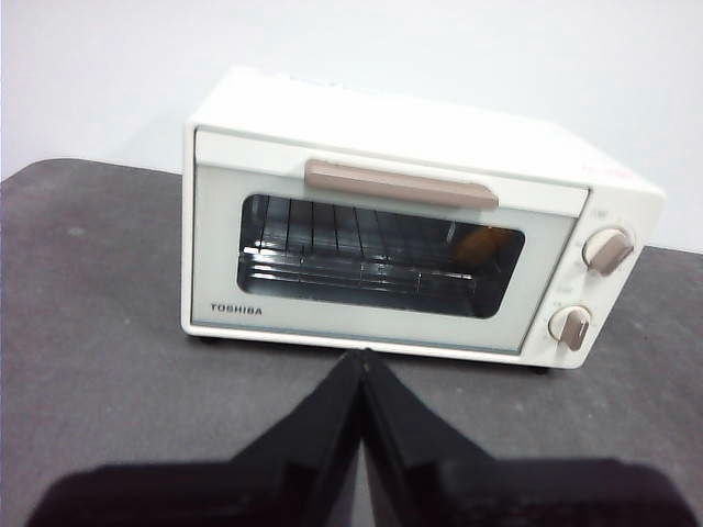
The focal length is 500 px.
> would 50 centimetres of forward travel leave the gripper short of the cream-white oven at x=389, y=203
No
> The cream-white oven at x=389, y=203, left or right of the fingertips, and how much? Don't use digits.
Right two centimetres
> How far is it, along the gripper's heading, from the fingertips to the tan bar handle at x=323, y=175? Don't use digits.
Twenty-three centimetres
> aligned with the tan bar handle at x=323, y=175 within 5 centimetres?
Yes
